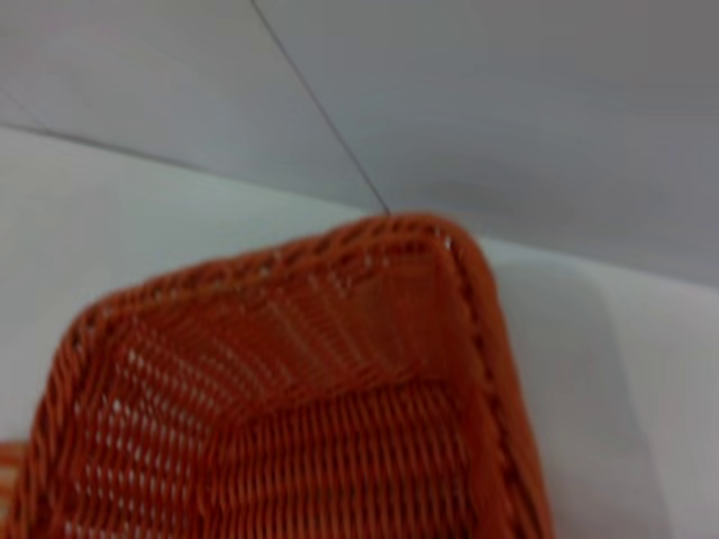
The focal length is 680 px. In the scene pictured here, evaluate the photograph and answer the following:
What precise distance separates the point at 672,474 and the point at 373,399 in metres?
0.147

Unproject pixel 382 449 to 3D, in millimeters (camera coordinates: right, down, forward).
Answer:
(8, 91, 345)

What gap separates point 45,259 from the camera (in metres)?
0.542

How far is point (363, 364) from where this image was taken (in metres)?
0.359

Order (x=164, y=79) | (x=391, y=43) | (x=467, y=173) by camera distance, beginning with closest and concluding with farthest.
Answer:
(x=391, y=43)
(x=467, y=173)
(x=164, y=79)

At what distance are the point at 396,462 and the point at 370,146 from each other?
0.158 metres

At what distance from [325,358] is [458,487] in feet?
0.306

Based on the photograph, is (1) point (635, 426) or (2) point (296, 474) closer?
(1) point (635, 426)

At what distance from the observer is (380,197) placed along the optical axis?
391mm

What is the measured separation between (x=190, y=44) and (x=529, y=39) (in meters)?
0.186

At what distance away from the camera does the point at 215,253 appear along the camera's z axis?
0.462 metres

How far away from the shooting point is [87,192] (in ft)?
1.861

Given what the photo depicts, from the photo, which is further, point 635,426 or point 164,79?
point 164,79

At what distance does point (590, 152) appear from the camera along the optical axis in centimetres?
26.5

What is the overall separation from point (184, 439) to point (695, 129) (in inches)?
11.51

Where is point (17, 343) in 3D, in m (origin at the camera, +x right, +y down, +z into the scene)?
(-0.256, 0.053, 0.502)

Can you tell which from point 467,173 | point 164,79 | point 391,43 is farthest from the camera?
point 164,79

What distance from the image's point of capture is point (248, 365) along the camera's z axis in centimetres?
36.6

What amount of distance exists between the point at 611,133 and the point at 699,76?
0.044 meters

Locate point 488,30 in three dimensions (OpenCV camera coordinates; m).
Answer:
(0.041, -0.082, 0.233)

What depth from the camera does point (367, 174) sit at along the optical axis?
374 mm

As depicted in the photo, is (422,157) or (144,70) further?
(144,70)

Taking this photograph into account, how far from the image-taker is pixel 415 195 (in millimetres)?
368
